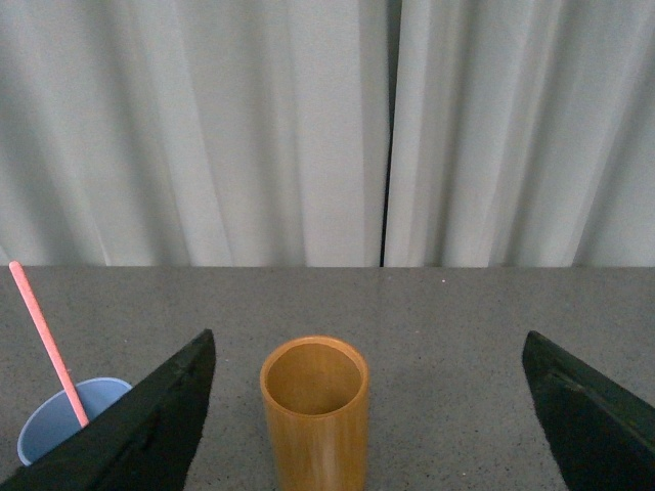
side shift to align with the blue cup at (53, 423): Left 22.8 cm
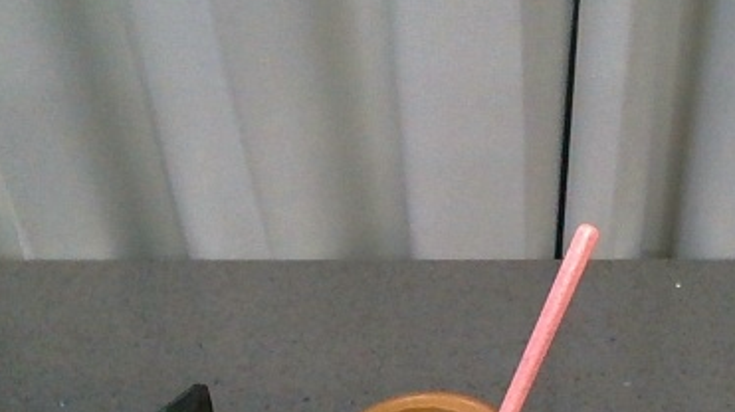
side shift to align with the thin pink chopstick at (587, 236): Right 3.8 cm
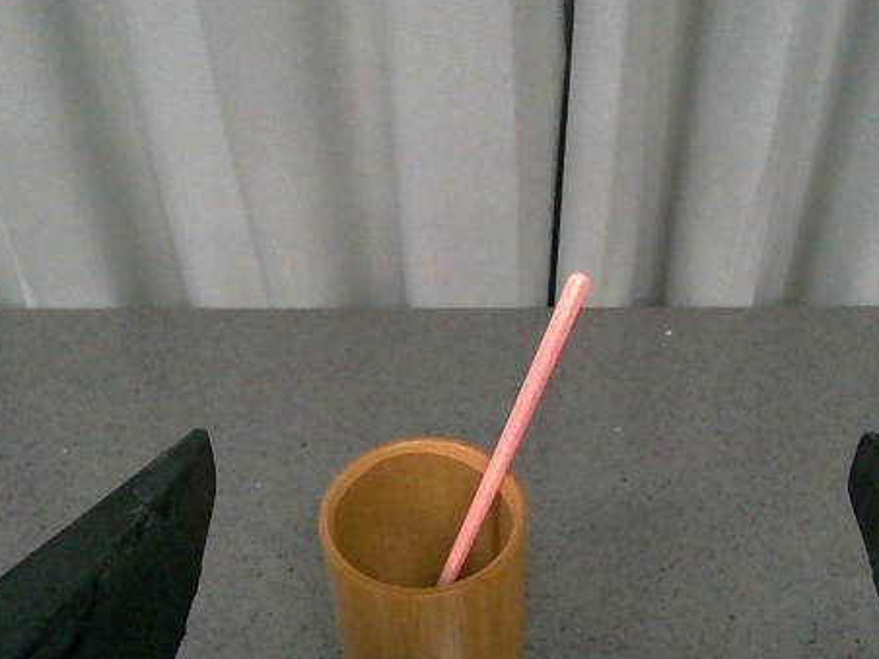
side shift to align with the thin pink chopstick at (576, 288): Right 3.7 cm
